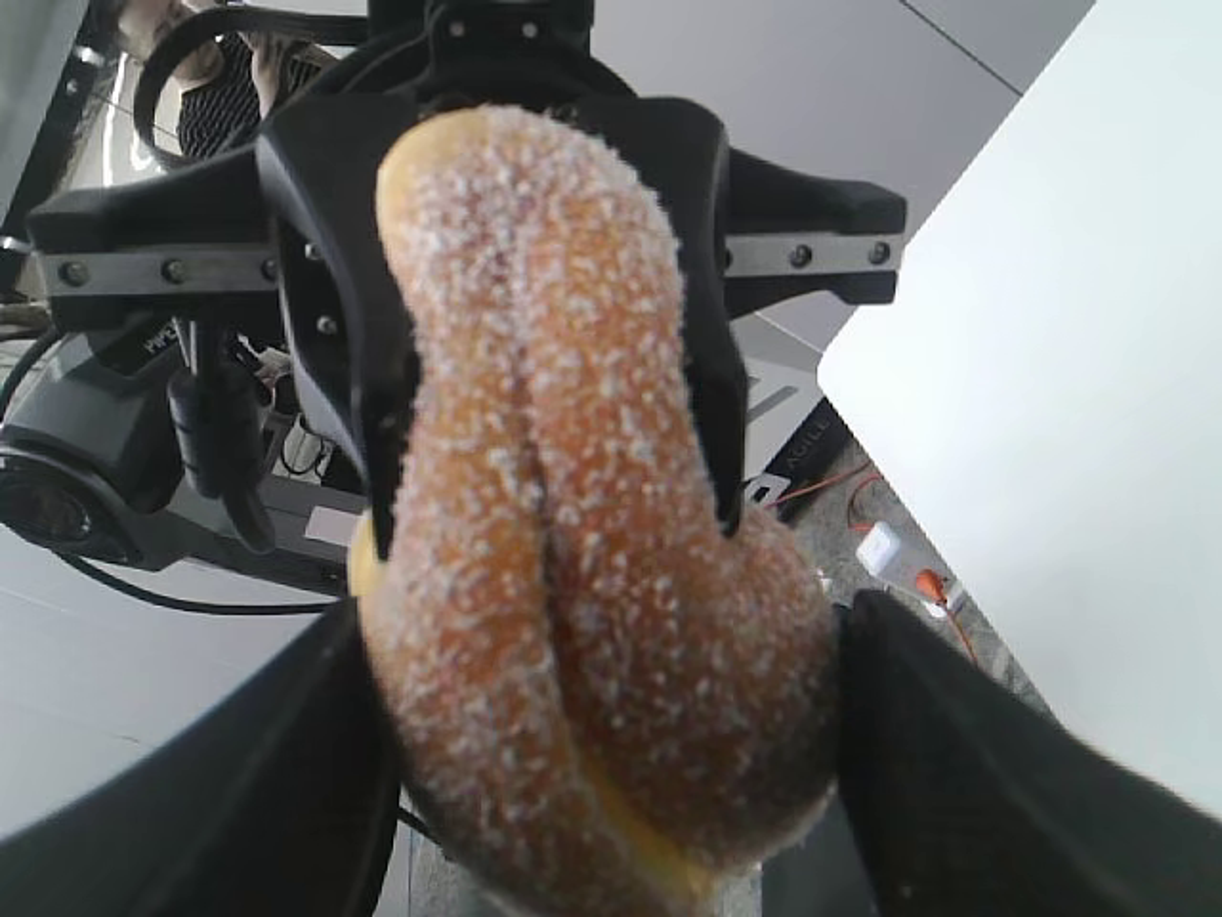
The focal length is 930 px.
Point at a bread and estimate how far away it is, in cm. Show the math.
Location: (573, 572)
Endpoints: (358, 606), (704, 458)
Apparent size = sqrt((704 - 358)^2 + (606 - 458)^2) = 376 px
True size: about 3.6 cm
Distance = focal length * true size / apparent size = 930 * 3.6 / 376 = 8.9 cm
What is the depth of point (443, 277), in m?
0.085
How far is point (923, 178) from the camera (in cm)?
166.8
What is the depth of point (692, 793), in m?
0.087
